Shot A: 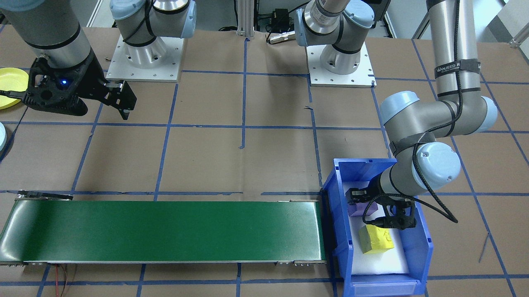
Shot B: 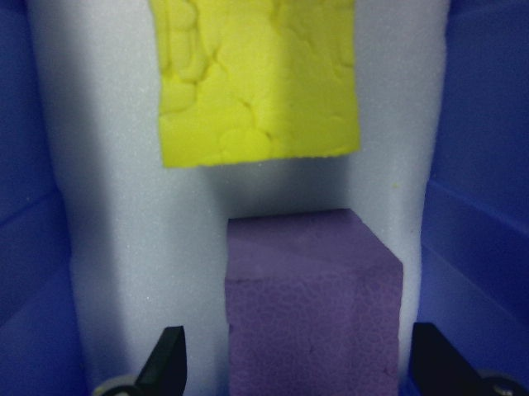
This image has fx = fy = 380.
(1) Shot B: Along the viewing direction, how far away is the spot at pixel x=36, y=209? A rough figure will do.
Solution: Somewhere near 0.16 m.
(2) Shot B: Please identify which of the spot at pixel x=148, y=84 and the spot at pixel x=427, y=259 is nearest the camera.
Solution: The spot at pixel x=148, y=84 is nearer.
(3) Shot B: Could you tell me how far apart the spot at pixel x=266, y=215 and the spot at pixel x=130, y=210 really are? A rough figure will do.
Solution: It comes to 0.06 m.
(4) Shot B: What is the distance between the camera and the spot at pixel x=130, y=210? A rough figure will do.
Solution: I'd say 0.17 m.
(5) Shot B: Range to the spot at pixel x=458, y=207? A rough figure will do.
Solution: Estimated at 0.16 m.
